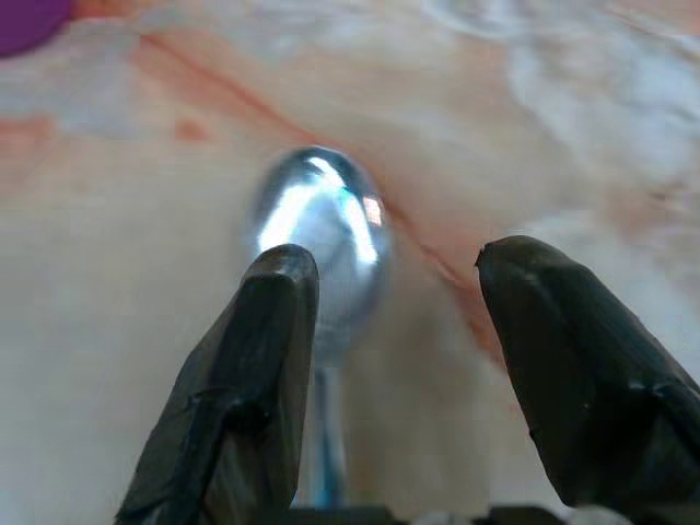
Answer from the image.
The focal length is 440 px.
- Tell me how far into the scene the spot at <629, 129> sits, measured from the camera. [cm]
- About 16.7 centimetres
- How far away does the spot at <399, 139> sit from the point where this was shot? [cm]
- About 16.2 centimetres
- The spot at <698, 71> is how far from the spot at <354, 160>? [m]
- About 0.150 metres
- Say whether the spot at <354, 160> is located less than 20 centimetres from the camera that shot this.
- Yes
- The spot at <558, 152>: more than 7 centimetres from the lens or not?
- Yes
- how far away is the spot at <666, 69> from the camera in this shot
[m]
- About 0.182 metres
